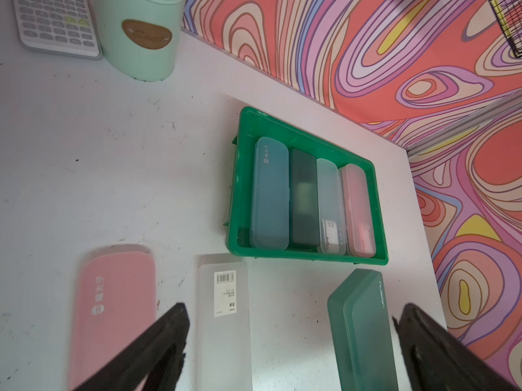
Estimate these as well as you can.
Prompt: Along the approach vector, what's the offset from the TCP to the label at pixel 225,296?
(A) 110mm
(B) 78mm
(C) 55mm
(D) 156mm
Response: D

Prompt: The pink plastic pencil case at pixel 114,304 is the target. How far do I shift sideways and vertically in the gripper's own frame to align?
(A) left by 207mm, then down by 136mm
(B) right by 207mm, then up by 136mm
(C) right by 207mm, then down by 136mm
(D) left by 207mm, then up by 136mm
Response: A

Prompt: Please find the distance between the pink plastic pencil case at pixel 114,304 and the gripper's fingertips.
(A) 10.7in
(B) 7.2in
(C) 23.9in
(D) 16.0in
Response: A

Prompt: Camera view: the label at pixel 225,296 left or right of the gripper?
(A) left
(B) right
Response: A

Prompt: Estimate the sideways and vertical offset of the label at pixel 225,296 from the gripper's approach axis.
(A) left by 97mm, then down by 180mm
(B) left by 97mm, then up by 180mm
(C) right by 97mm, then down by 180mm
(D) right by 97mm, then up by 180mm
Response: A

